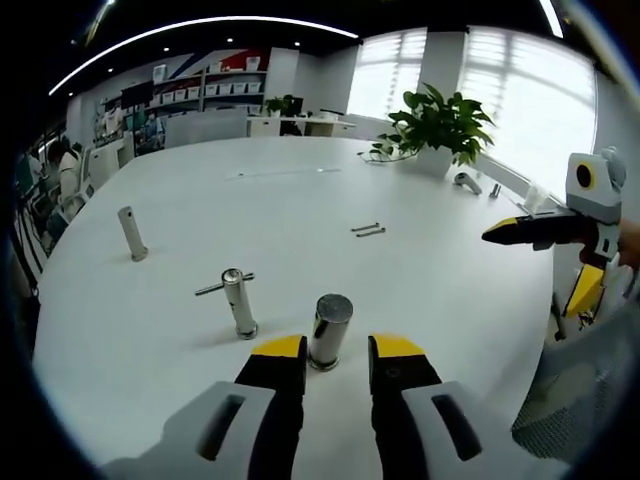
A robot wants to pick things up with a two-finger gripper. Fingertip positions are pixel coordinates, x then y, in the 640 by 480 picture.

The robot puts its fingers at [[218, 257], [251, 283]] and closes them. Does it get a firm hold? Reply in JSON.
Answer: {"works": false, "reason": "misses"}

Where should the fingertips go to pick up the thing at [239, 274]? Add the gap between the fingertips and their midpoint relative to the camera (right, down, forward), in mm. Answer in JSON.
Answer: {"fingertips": [[220, 290], [260, 326]], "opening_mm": 44, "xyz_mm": [-65, 43, 130]}

